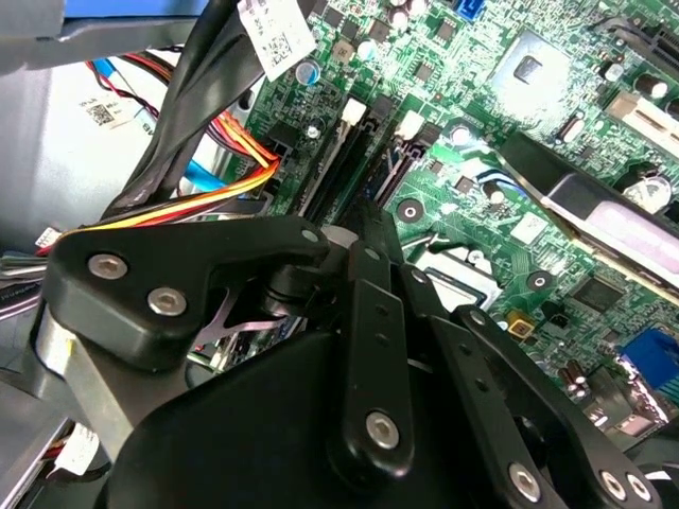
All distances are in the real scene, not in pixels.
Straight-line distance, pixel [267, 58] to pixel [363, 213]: three inches.
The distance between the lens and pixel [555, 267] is eight inches.
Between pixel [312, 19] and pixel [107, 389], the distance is six inches.
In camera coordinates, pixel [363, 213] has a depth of six inches.
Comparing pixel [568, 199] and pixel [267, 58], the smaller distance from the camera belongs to pixel [267, 58].
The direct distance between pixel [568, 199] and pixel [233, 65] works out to four inches.
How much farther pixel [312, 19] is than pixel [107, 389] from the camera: three inches.
